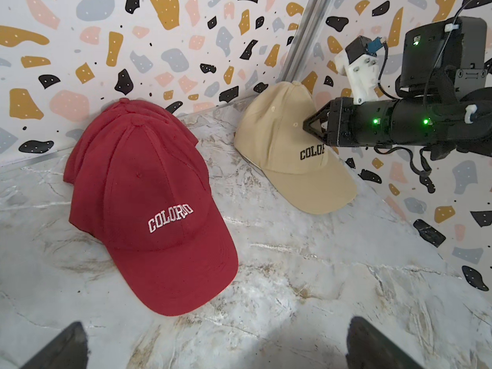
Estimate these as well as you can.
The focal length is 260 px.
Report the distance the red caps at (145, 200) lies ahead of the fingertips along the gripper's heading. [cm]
21.3 cm

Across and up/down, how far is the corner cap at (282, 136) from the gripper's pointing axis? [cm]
Right by 12.1 cm; down by 5.0 cm

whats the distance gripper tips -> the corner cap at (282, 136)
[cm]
41.1 cm

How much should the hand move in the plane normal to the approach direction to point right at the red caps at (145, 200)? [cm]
Left by 8.5 cm; down by 7.2 cm

